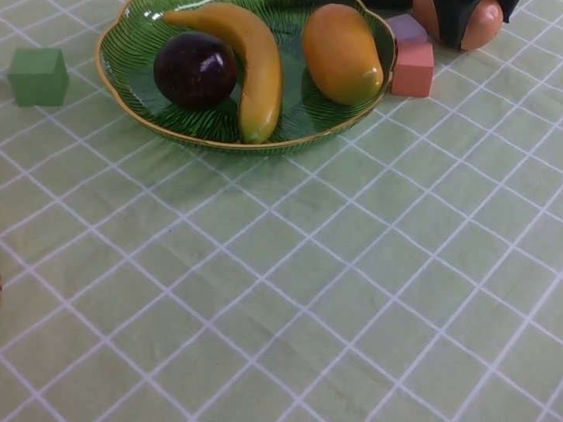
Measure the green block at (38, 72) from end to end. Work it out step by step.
Real size ≈ 4.7 cm
Edge pixels: (38, 48), (38, 104)
Size in pixels = 104 − 48 = 56 px
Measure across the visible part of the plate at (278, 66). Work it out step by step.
Real size ≈ 24.8 cm
Edge pixels: (101, 37), (389, 84)
Size in pixels = √((389 − 101)² + (84 − 37)²) = 292 px
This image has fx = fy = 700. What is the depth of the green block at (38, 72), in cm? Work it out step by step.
Depth = focal length × real size / size in pixels = 700 × 4.7 / 56 = 58.8 cm
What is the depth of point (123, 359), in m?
0.431
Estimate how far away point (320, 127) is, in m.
0.607
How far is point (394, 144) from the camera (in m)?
0.615
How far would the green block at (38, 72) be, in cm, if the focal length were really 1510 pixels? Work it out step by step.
Depth = focal length × real size / size in pixels = 1510 × 4.7 / 56 = 126.7 cm
